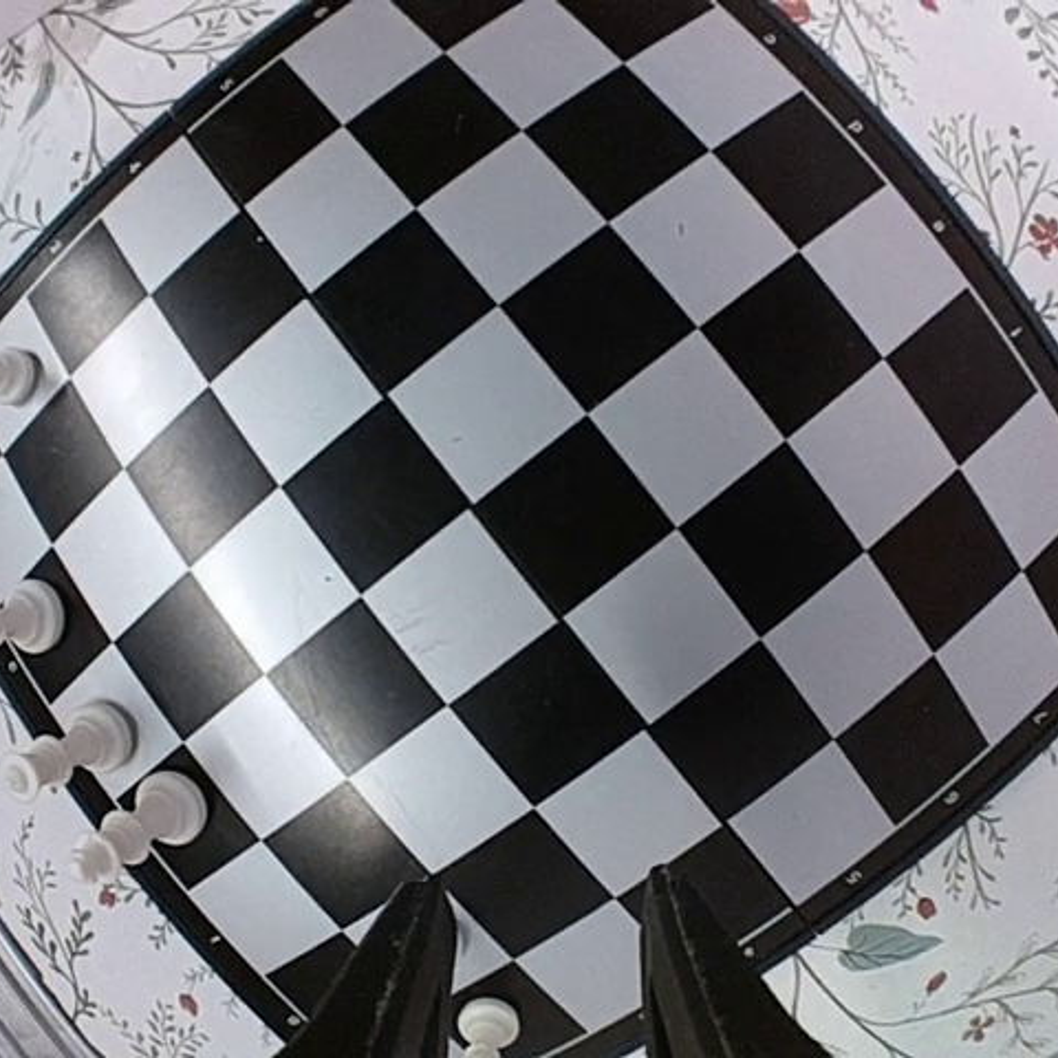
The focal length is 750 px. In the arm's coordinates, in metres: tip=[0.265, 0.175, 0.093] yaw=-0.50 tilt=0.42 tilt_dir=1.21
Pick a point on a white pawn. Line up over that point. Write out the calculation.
White pawn: pixel (168, 814)
Going straight down, the gripper lands at: (560, 749)
Gap right in the image: about -0.096 m
Gap up in the image: about -0.017 m
Image right, in the arm's axes = (cos(yaw), sin(yaw)) = (cos(-0.50), sin(-0.50)) = (0.878, -0.479)
Image up, in the arm's axes = (-sin(yaw), cos(yaw)) = (0.479, 0.878)
Move = gap right * image right + gap up * image up = -0.096 * (0.878, -0.479) + (-0.017) * (0.479, 0.878) = (-0.092, 0.031) m
Goal = tip + move = (0.265, 0.175) + (-0.092, 0.031) = (0.173, 0.206) m
Distance to move = sqrt((-0.092)^2 + 0.031^2) = 0.097 m
Lined up before moving (within 0.02 m)? 0.097 >= 0.02, so no
